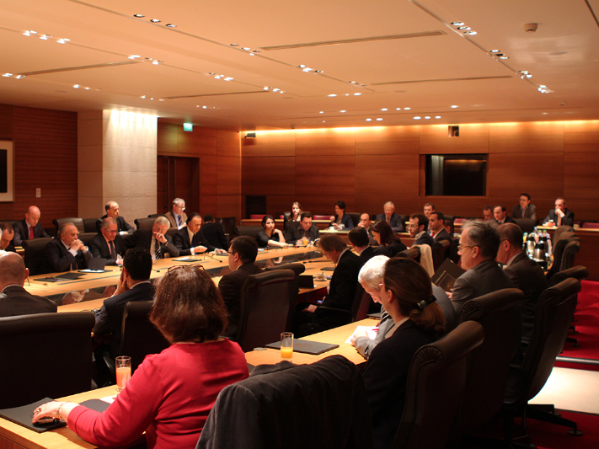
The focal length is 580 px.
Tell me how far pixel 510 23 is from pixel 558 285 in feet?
8.53

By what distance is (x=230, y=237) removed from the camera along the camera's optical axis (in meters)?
12.1

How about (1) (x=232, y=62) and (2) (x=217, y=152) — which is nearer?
(1) (x=232, y=62)

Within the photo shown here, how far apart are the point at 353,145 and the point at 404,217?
2866 millimetres

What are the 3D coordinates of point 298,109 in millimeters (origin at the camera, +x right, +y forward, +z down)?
(-17, 11360, -2234)

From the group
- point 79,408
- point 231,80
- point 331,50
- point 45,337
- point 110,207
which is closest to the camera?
point 79,408

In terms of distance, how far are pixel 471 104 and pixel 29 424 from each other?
369 inches

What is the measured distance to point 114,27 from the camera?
522 centimetres

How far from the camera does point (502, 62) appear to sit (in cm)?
658

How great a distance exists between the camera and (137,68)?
7156mm

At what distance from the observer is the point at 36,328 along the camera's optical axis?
9.73ft

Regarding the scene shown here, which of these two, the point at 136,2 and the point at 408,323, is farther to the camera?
the point at 136,2

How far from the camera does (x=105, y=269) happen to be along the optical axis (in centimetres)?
619

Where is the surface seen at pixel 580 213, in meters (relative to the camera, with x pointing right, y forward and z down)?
(6.26, 13.04, -0.24)

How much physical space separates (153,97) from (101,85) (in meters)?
1.25

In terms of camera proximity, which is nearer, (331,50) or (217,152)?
(331,50)

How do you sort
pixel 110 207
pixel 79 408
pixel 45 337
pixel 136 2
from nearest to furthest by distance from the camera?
pixel 79 408
pixel 45 337
pixel 136 2
pixel 110 207

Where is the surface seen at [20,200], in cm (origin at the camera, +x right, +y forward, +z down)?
(-531, 1106, -47)

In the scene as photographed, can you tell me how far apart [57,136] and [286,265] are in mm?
7240

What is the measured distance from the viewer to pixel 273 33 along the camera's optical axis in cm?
539

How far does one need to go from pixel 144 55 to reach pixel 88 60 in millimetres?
802

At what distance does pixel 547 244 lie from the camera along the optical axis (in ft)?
25.6

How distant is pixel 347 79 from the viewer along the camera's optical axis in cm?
781
